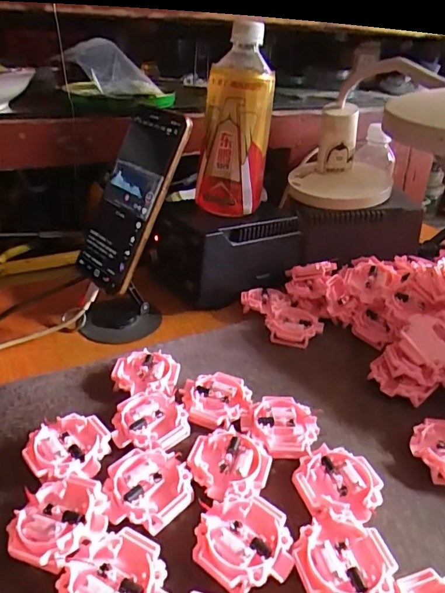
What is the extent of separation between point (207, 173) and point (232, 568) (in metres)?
0.371

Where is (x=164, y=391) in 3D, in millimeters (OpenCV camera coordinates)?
(-46, 75, 364)

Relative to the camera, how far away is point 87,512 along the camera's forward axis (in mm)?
261

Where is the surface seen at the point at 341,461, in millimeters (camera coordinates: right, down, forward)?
(79, 110, 309)

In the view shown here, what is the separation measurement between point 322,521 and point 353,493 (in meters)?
0.029

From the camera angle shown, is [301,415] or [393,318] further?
[393,318]

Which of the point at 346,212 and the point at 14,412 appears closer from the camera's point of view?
the point at 14,412

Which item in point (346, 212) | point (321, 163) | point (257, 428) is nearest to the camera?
point (257, 428)

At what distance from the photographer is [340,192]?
625 millimetres

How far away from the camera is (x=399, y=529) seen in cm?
28.5

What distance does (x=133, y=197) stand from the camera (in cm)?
41.3

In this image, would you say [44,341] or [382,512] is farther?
[44,341]

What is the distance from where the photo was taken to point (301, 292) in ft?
1.617

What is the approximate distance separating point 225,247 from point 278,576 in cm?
30.4

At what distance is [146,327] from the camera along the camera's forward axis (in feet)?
1.552

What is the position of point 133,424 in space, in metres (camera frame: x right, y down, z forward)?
(-0.063, 0.091, 0.330)

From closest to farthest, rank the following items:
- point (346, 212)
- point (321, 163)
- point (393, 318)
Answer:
point (393, 318) < point (346, 212) < point (321, 163)

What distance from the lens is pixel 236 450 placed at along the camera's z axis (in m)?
0.313

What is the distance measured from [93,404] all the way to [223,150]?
0.284 meters

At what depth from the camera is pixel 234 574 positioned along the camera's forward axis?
243 millimetres

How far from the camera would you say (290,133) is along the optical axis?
654 mm

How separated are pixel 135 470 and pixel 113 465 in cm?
1.6
